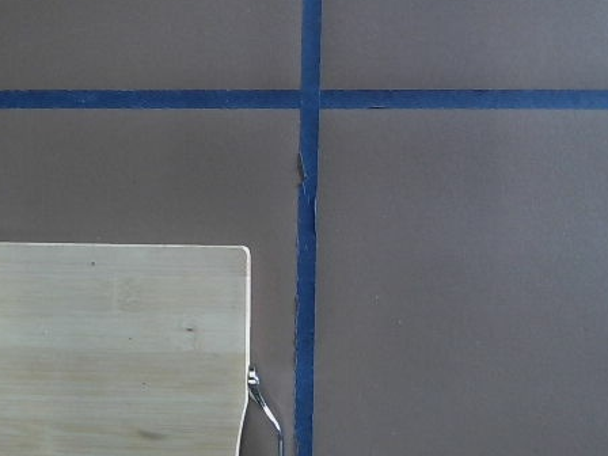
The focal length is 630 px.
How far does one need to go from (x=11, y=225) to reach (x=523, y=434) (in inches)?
11.70

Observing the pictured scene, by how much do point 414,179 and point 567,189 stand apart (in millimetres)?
80

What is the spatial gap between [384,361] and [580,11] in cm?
21.1

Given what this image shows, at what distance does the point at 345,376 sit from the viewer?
33.6 centimetres

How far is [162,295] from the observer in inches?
12.71

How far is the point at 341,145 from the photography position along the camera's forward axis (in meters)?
0.34

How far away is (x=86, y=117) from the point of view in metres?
0.34

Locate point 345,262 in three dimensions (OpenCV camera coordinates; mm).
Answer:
(22, 19, 337)

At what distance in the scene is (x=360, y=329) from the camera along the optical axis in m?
0.34

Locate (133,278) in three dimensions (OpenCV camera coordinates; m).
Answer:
(-0.089, 0.027, 0.323)

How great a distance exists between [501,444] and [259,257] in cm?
16.2

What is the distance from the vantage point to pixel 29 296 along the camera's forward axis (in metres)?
0.32

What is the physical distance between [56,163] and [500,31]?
24.8cm

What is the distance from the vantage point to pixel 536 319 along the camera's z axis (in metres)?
0.34

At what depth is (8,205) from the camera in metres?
0.34

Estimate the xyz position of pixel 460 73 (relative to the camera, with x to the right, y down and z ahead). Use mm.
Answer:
(83, -81, 338)

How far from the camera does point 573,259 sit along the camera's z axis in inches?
13.26

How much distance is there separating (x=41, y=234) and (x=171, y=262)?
0.254 ft
